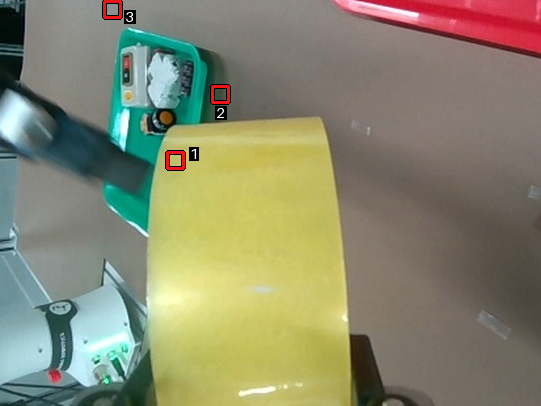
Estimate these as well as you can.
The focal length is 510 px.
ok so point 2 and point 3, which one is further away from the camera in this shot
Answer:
point 3
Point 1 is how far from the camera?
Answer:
17.2 centimetres
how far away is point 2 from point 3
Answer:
38.5 centimetres
